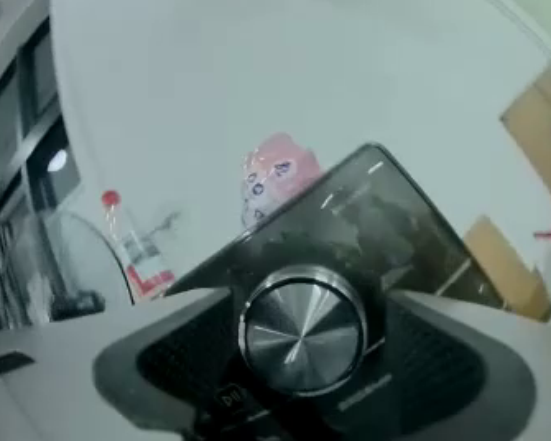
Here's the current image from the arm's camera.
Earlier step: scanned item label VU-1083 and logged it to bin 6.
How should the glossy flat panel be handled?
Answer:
Hold it by its edges so the shiny surface doesn't get scratched or smudged.
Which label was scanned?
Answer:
Label VU-1083
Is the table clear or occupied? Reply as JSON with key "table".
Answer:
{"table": "occupied"}
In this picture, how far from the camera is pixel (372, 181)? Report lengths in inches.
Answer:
5.3
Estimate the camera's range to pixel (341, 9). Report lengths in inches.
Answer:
33.8
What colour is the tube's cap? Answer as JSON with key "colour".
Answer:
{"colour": "red"}
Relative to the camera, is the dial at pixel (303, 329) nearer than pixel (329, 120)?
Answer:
Yep.
